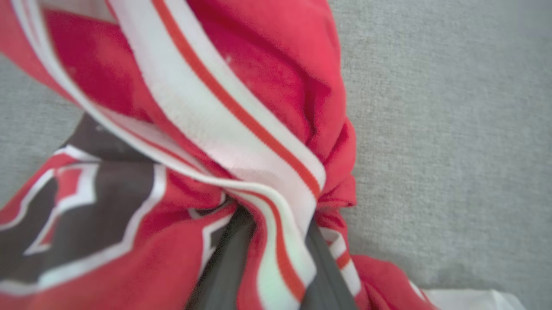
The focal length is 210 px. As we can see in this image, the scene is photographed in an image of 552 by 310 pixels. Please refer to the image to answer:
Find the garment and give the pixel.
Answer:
[267, 64]

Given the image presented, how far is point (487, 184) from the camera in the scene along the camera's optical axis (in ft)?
0.382

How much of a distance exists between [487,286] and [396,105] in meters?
0.110

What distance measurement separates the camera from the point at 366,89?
124mm

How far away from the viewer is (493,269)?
0.353 ft

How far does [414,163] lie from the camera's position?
117 millimetres

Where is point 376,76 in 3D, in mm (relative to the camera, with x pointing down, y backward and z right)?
(-44, -126, 61)

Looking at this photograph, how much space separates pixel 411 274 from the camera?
10.5cm

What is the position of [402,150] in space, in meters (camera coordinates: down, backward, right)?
(0.001, -0.118, 0.072)

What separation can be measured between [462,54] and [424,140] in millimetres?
70

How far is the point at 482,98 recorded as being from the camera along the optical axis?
0.127 m

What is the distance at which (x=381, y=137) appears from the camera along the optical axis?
0.390 feet

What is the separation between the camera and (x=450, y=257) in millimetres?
108

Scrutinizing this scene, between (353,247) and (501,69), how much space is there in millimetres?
155

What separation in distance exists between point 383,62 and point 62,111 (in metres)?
0.191
